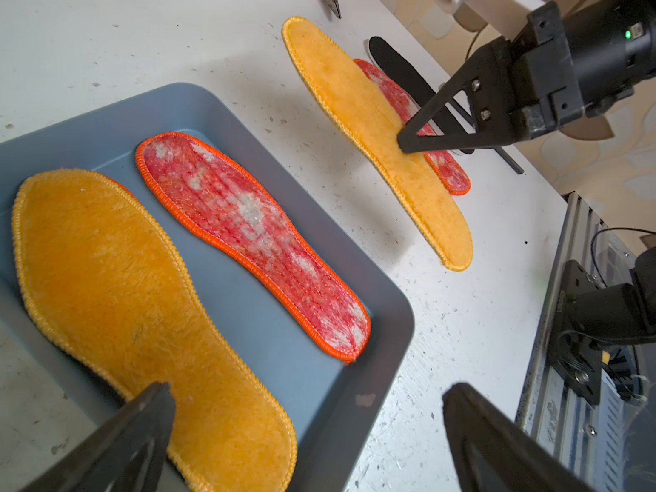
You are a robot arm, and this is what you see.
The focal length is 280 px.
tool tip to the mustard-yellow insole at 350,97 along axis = 19.3 cm
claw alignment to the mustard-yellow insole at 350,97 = right: 3.3 cm, up: 7.7 cm
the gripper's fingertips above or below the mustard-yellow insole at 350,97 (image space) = below
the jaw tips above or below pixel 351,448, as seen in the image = above
